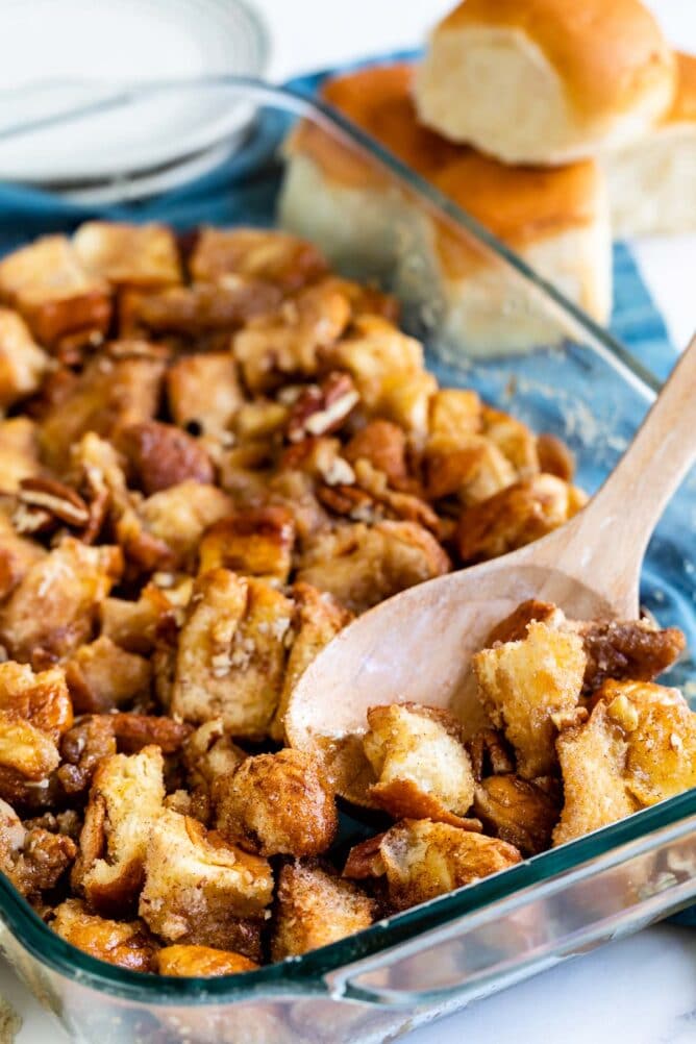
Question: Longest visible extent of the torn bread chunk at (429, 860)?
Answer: 4 centimeters.

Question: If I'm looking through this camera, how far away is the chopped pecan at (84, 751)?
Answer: 45 centimeters.

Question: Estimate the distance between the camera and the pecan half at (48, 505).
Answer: 51 centimeters.

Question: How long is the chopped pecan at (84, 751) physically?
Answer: 2 centimeters.

